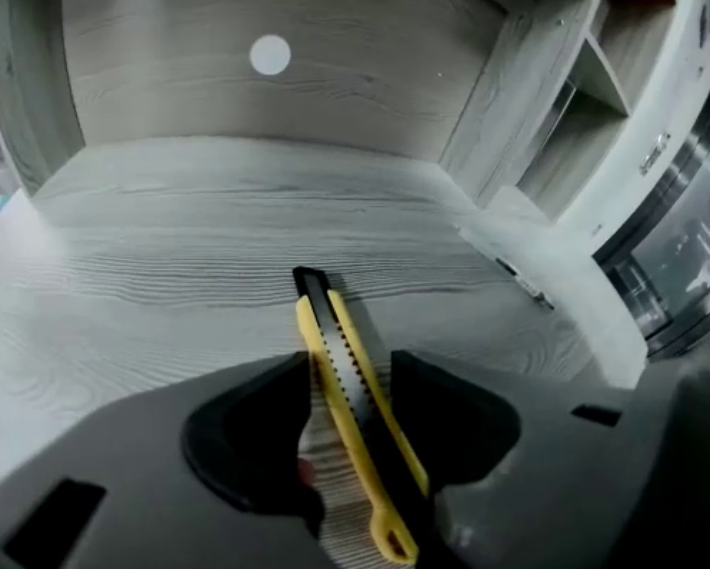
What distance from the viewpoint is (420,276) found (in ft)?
0.59

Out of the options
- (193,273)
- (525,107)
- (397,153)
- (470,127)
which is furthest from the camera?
(397,153)

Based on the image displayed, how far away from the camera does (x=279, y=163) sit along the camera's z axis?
8.93 inches

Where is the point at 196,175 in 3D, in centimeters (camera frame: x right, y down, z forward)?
(-17.3, -11.3, 18.1)

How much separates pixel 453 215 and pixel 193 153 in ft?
1.13

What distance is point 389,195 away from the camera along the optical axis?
0.791 feet

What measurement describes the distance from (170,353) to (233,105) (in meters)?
0.31

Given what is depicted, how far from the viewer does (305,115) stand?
0.800 ft

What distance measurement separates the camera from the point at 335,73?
0.20 m

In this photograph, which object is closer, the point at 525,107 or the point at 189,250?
the point at 189,250

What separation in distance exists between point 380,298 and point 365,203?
11.5 cm

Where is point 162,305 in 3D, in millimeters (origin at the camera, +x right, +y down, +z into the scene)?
(-123, 17, 112)

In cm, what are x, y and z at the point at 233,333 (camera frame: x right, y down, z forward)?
(-7.1, 3.1, 11.8)

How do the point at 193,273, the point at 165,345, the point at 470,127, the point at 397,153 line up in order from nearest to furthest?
the point at 165,345, the point at 193,273, the point at 470,127, the point at 397,153

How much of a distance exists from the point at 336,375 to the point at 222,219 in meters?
0.15

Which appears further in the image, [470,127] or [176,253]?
[470,127]

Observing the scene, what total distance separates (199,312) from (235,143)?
0.823 ft

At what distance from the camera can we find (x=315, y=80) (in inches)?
8.07

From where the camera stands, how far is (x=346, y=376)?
0.357ft

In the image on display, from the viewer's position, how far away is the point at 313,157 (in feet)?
0.83

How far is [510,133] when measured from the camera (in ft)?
0.67

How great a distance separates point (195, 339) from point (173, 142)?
0.30m

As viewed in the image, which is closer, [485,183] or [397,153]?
[485,183]
